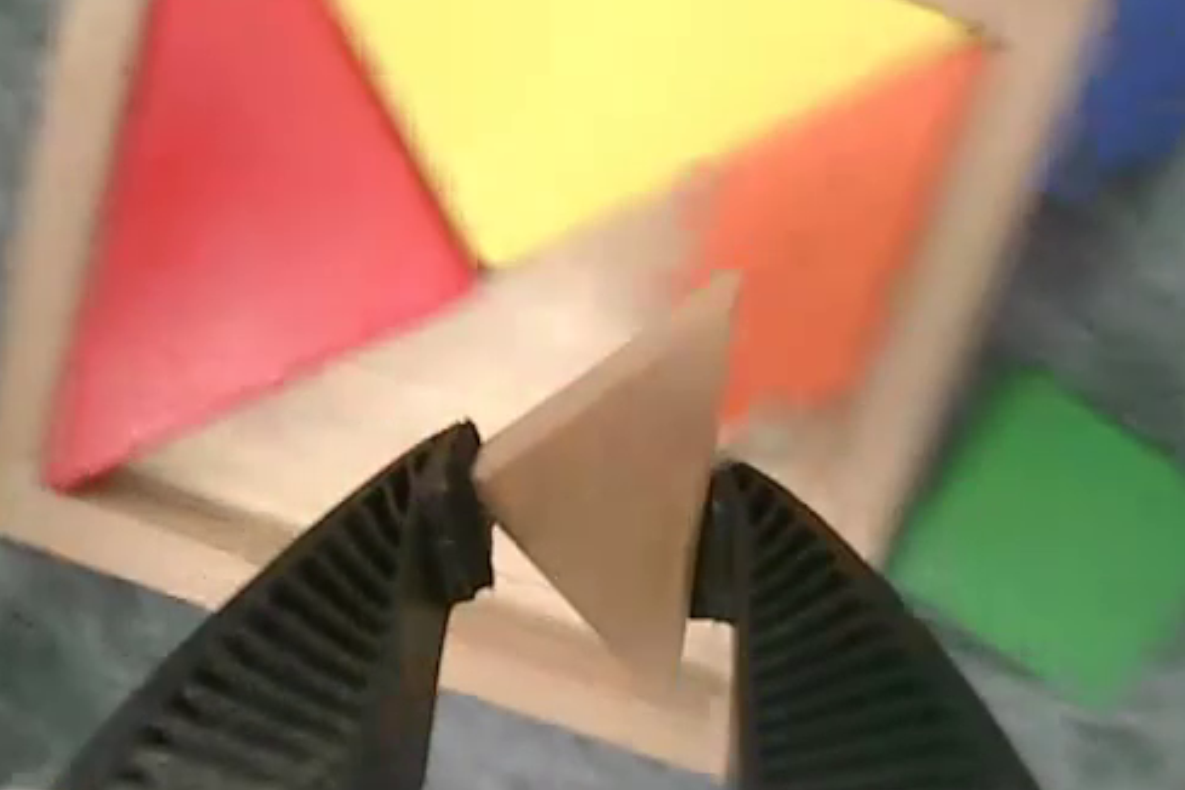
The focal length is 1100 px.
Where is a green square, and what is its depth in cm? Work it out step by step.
Location: (1069, 539)
Edge pixels: (996, 650), (1138, 436)
Span in pixels = √((1138 − 996)² + (650 − 436)²) = 257 px
Actual span ≈ 3.8 cm
Depth = focal length × actual span ÷ span in pixels = 1100 × 3.8 ÷ 257 = 16.3 cm
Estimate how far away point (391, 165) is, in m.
0.15
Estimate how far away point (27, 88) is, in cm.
16.2
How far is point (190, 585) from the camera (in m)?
0.16
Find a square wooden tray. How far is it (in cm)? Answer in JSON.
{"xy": [1033, 66], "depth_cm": 14.0}
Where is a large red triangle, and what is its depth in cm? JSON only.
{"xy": [243, 212], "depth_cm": 15.3}
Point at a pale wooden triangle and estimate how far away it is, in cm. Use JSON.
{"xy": [633, 430], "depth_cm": 11.1}
